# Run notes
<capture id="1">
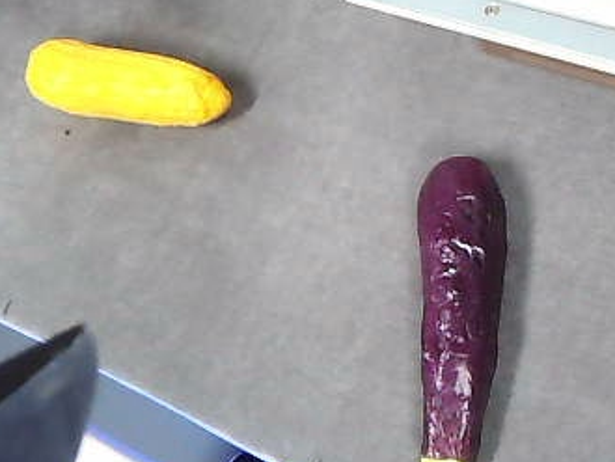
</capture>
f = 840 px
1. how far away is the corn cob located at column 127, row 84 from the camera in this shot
489 mm
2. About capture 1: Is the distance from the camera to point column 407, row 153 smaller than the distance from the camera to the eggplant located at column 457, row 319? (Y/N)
N
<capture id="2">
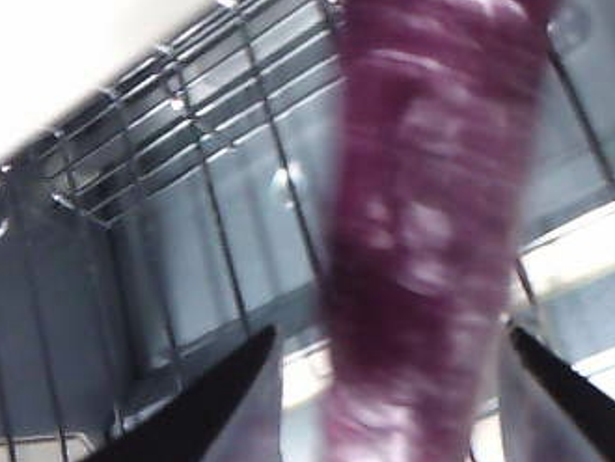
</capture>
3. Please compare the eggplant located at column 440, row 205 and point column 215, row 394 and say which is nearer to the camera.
Point column 215, row 394
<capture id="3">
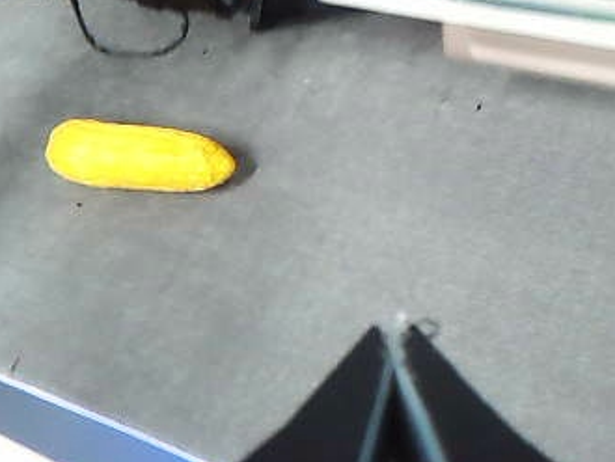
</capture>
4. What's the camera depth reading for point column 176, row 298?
537 mm
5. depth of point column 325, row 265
510 mm
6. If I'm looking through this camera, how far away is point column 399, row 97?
543 mm
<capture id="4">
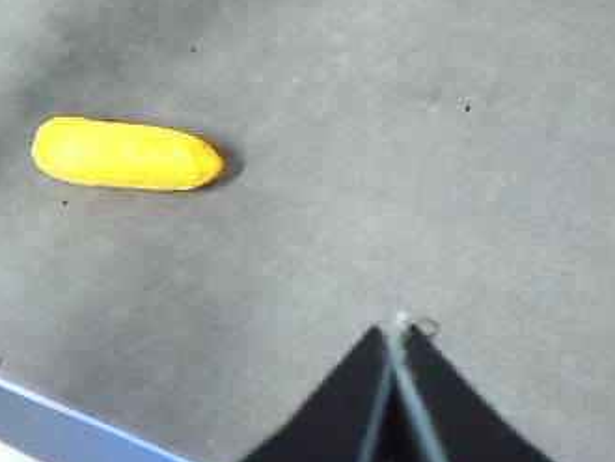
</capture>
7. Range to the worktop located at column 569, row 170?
480 mm
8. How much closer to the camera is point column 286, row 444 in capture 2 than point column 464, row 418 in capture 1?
135 mm
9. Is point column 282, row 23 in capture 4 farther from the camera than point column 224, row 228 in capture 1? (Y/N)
Y
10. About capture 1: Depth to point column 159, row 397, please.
476 mm
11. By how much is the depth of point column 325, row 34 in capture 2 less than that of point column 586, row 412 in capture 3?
157 mm
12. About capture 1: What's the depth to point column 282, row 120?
491 mm
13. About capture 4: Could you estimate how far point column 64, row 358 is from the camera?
540 mm
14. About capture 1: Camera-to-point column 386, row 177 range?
457 mm
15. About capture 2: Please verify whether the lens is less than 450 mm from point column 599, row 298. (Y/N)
Y
